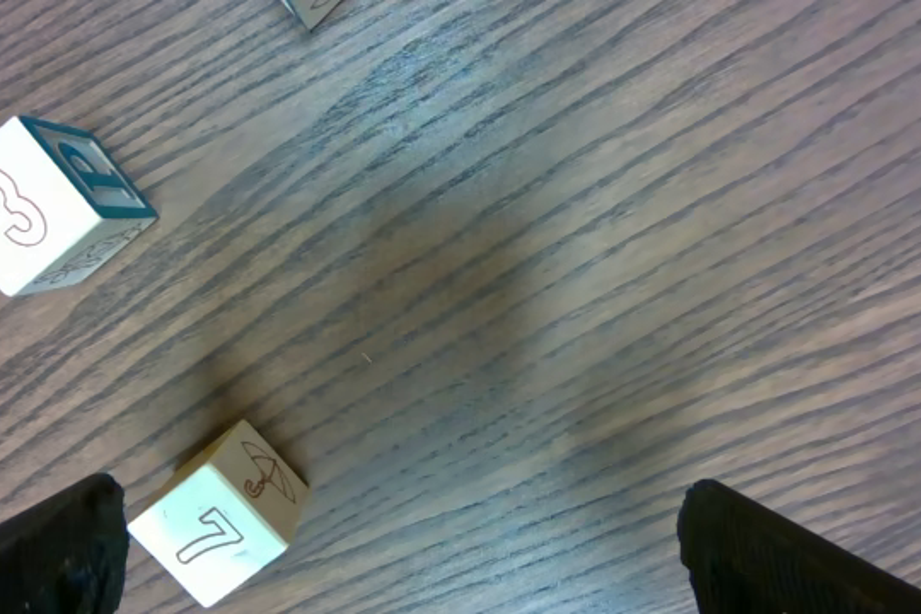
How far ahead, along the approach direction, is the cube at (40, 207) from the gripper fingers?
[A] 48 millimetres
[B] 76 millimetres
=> A
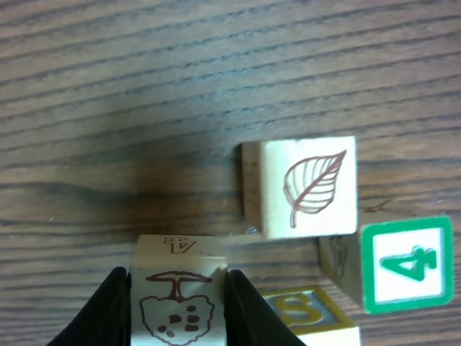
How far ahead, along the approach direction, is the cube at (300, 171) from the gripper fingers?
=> 14 millimetres
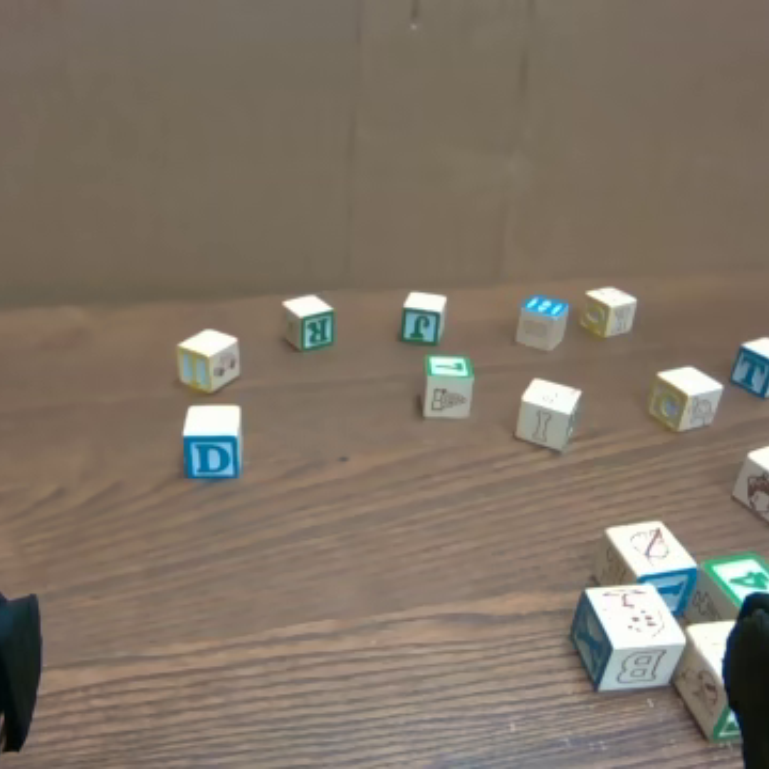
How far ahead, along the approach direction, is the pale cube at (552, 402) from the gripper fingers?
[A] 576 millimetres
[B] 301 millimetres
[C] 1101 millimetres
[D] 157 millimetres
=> B
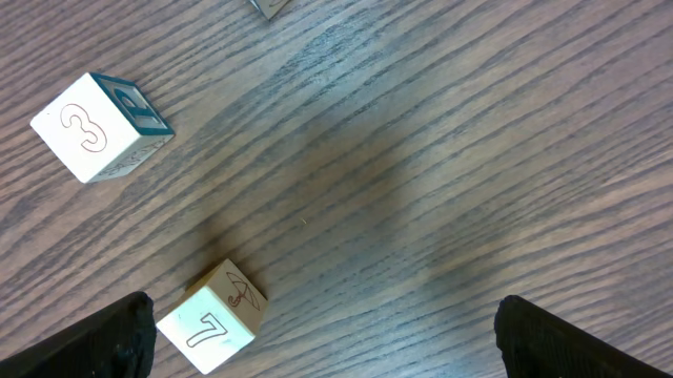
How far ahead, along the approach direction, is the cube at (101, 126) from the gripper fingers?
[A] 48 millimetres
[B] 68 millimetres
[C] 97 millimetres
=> A
